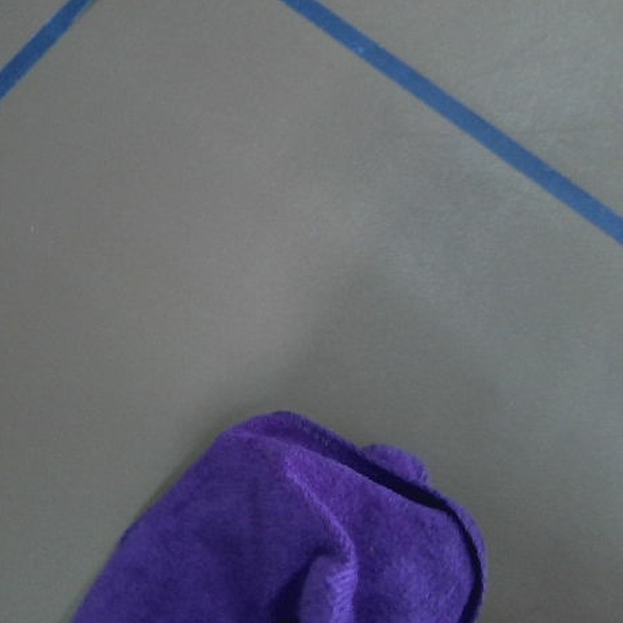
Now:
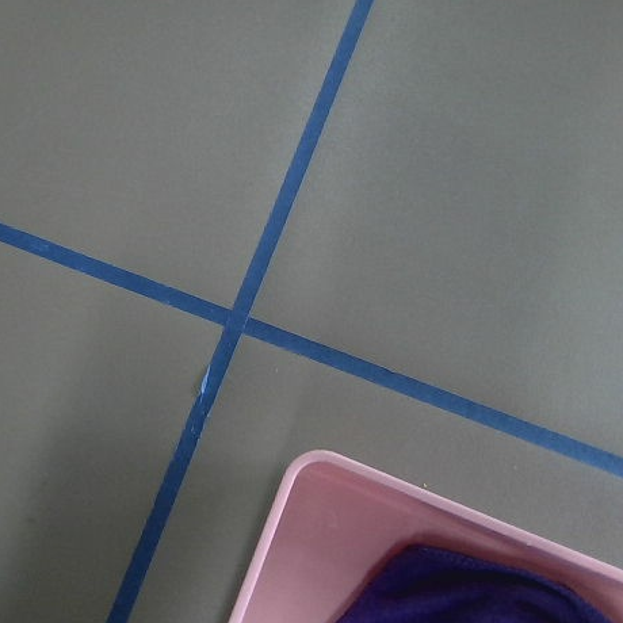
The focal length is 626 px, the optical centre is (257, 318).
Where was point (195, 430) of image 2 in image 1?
out of view
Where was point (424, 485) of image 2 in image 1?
out of view
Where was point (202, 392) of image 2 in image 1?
out of view
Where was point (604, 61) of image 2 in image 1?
out of view
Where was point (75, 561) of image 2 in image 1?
out of view
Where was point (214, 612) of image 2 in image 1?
out of view
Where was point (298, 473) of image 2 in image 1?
out of view
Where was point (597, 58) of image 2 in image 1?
out of view
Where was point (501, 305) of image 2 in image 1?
out of view
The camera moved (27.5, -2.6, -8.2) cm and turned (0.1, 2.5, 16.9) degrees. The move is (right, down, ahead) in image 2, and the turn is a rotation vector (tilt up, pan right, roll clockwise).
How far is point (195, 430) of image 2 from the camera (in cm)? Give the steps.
Same point in image 1: out of view, so can't triangulate
Estimated depth ≈ 33.9 cm
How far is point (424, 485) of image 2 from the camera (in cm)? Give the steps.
Same point in image 1: out of view, so can't triangulate
Estimated depth ≈ 33.4 cm
